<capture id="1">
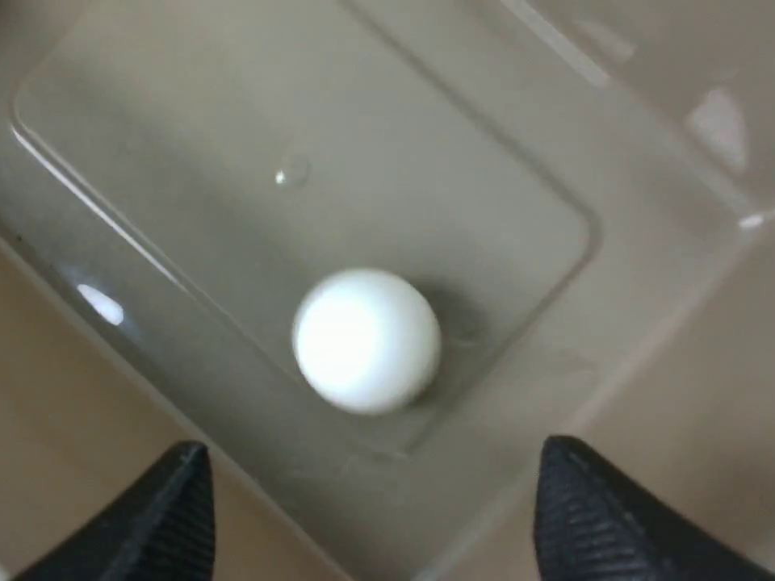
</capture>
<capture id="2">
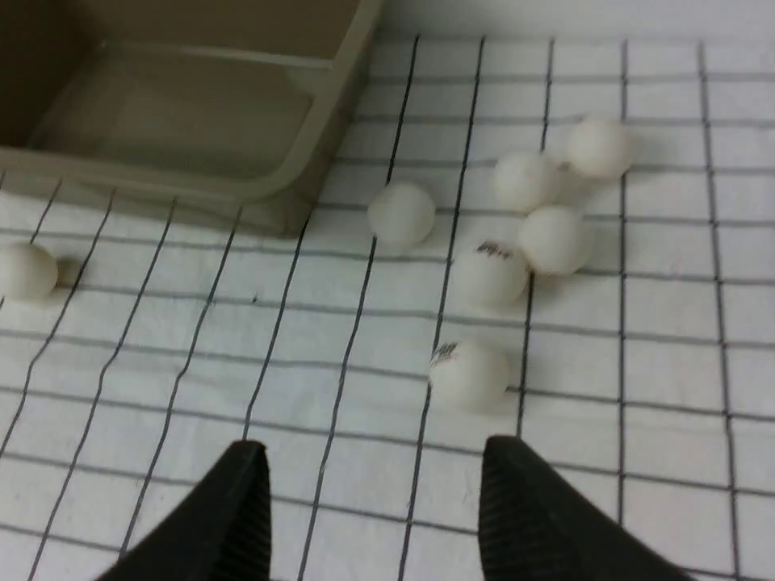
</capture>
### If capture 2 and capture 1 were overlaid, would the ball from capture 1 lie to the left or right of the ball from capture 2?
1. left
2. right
1.

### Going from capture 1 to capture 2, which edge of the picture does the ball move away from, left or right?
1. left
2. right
1.

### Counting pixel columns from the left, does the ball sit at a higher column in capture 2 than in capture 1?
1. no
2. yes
2.

